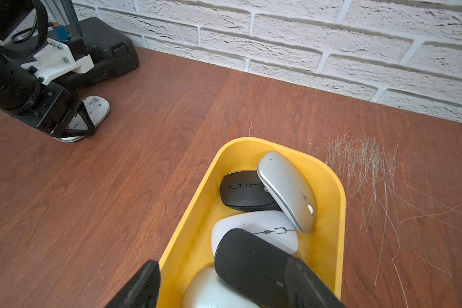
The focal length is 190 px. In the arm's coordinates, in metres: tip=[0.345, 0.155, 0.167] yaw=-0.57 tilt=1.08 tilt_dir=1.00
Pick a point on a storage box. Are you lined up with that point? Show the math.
Storage box: at (187, 255)
Going straight down, the gripper lands at: (223, 289)
Offset right in the image: about -0.045 m
Offset up in the image: about 0.035 m
Image right, in the arm's axes = (cos(yaw), sin(yaw)) = (cos(-0.57), sin(-0.57)) = (0.842, -0.540)
Image up, in the arm's axes = (-sin(yaw), cos(yaw)) = (0.540, 0.842)
Move = offset right * image right + offset up * image up = -0.045 * (0.842, -0.540) + 0.035 * (0.540, 0.842) = (-0.019, 0.054) m
Goal = tip + move = (0.345, 0.155) + (-0.019, 0.054) = (0.326, 0.209) m
Distance to move = sqrt((-0.019)^2 + 0.054^2) = 0.057 m
Lined up (within 0.02 m)? 0.057 >= 0.02, so no
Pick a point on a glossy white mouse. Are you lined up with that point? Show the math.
Glossy white mouse: at (269, 225)
Going straight down, the gripper lands at: (223, 289)
Offset right in the image: about 0.059 m
Offset up in the image: about 0.067 m
Image right, in the arm's axes = (cos(yaw), sin(yaw)) = (cos(-0.57), sin(-0.57)) = (0.842, -0.540)
Image up, in the arm's axes = (-sin(yaw), cos(yaw)) = (0.540, 0.842)
Move = offset right * image right + offset up * image up = 0.059 * (0.842, -0.540) + 0.067 * (0.540, 0.842) = (0.086, 0.025) m
Goal = tip + move = (0.345, 0.155) + (0.086, 0.025) = (0.431, 0.180) m
Distance to move = sqrt(0.086^2 + 0.025^2) = 0.090 m
Lined up (within 0.02 m)? 0.090 >= 0.02, so no
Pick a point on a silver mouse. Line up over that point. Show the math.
Silver mouse: at (282, 178)
Going straight down, the gripper lands at: (223, 289)
Offset right in the image: about 0.073 m
Offset up in the image: about 0.110 m
Image right, in the arm's axes = (cos(yaw), sin(yaw)) = (cos(-0.57), sin(-0.57)) = (0.842, -0.540)
Image up, in the arm's axes = (-sin(yaw), cos(yaw)) = (0.540, 0.842)
Move = offset right * image right + offset up * image up = 0.073 * (0.842, -0.540) + 0.110 * (0.540, 0.842) = (0.121, 0.053) m
Goal = tip + move = (0.345, 0.155) + (0.121, 0.053) = (0.466, 0.208) m
Distance to move = sqrt(0.121^2 + 0.053^2) = 0.132 m
Lined up already (within 0.02 m)? 0.132 >= 0.02, so no
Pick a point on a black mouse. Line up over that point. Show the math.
Black mouse: at (245, 196)
Going straight down, the gripper lands at: (223, 289)
Offset right in the image: about 0.029 m
Offset up in the image: about 0.104 m
Image right, in the arm's axes = (cos(yaw), sin(yaw)) = (cos(-0.57), sin(-0.57)) = (0.842, -0.540)
Image up, in the arm's axes = (-sin(yaw), cos(yaw)) = (0.540, 0.842)
Move = offset right * image right + offset up * image up = 0.029 * (0.842, -0.540) + 0.104 * (0.540, 0.842) = (0.081, 0.072) m
Goal = tip + move = (0.345, 0.155) + (0.081, 0.072) = (0.426, 0.227) m
Distance to move = sqrt(0.081^2 + 0.072^2) = 0.108 m
Lined up already (within 0.02 m)? 0.108 >= 0.02, so no
